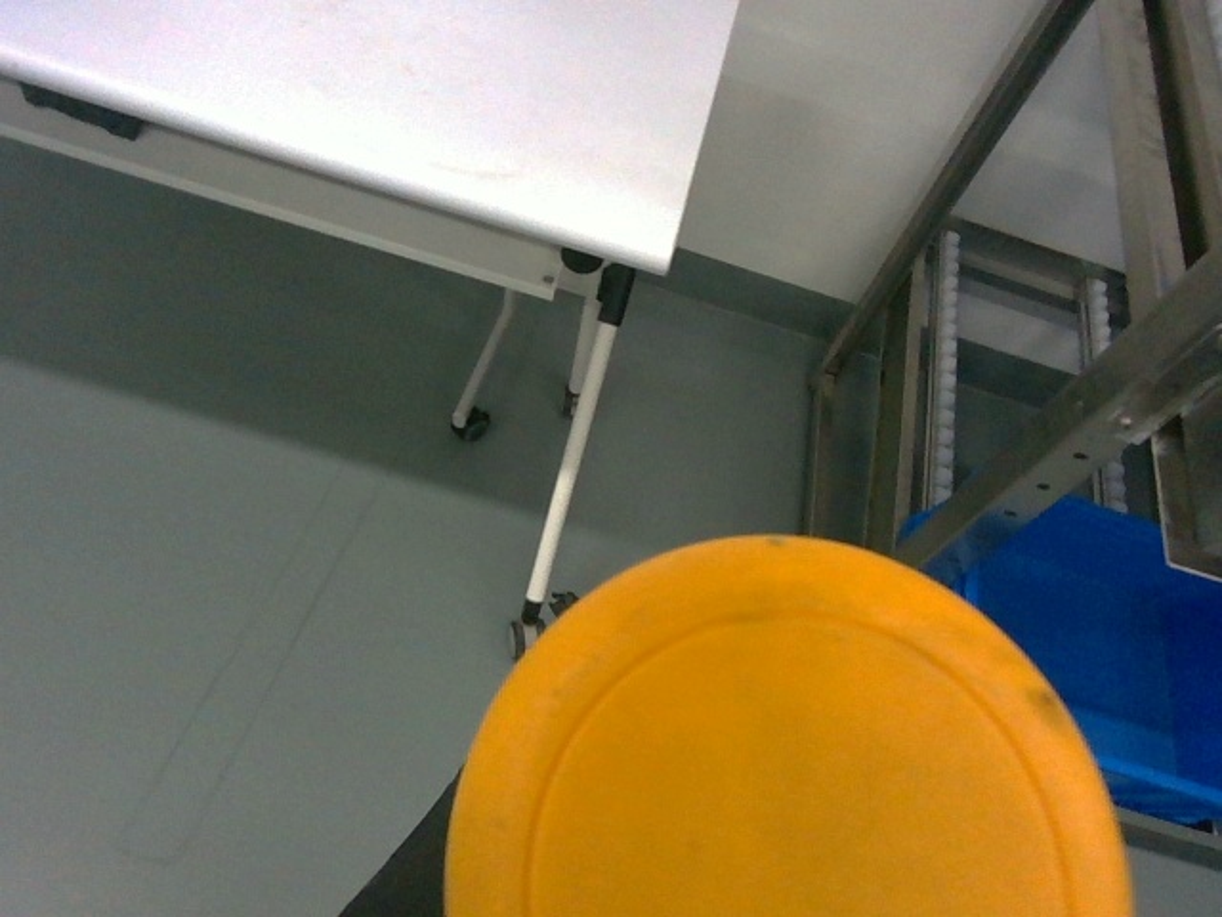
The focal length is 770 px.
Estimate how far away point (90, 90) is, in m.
0.541
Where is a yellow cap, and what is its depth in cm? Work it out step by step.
Position in the image: (774, 726)
Edges: (482, 726), (1074, 726)
Size in pixels = 1074 − 482 = 592 px
Physical size ≈ 6.0 cm
Depth = focal length × physical size / size in pixels = 770 × 6.0 / 592 = 7.8 cm
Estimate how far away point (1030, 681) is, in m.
0.078
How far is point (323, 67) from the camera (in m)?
0.594
